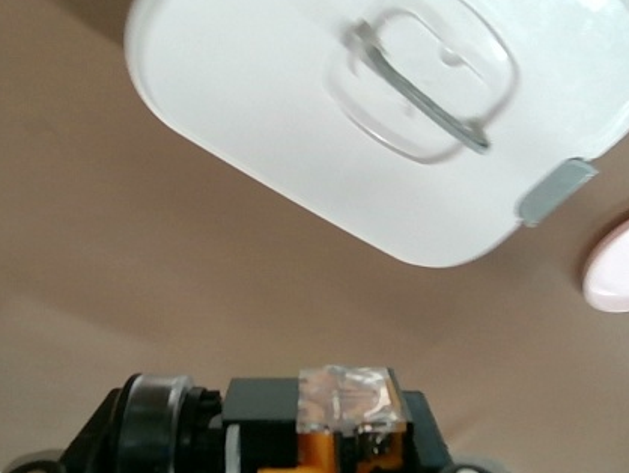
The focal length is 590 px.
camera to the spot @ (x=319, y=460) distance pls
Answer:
I'd estimate 12.6 cm.
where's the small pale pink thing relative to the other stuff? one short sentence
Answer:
It's on the brown surface, to the right of the white container with the grey handle.
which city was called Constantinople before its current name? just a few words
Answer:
Istanbul
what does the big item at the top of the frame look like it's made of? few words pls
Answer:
Plastic, by the look of it
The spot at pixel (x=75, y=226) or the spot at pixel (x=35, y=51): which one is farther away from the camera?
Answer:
Looks like the spot at pixel (x=75, y=226).
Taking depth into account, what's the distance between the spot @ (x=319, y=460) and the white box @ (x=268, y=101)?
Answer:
Around 26.0 cm.
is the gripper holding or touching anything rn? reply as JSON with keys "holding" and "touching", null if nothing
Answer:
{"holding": null, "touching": null}
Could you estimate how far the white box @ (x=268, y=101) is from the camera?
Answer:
The depth is 35.0 cm.
